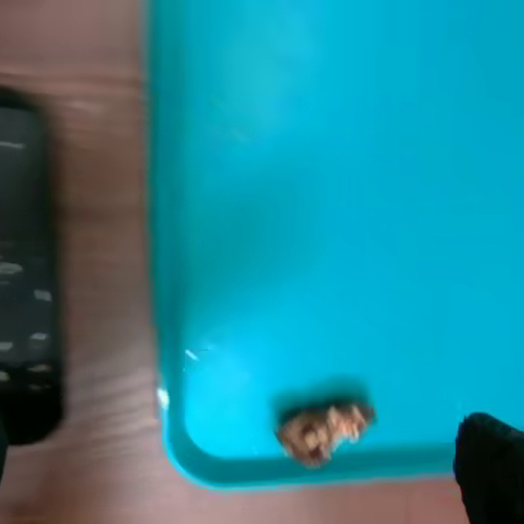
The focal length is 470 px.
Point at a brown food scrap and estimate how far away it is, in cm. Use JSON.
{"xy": [313, 431], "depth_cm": 30.4}
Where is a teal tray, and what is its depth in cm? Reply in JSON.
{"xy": [408, 143], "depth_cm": 27.6}
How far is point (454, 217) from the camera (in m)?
0.295
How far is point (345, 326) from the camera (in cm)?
30.7
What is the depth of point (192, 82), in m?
0.250
